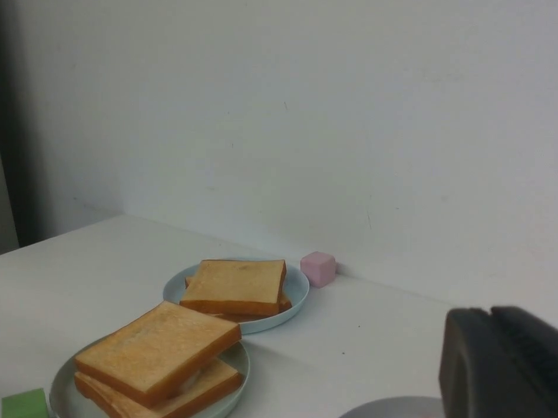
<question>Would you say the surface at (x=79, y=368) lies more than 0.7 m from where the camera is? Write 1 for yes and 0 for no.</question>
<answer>0</answer>
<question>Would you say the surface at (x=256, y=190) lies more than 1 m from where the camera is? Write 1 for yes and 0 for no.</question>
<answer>0</answer>
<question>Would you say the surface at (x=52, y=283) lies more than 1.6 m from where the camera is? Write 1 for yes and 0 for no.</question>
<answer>0</answer>
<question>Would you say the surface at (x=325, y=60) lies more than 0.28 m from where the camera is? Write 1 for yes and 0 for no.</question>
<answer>1</answer>
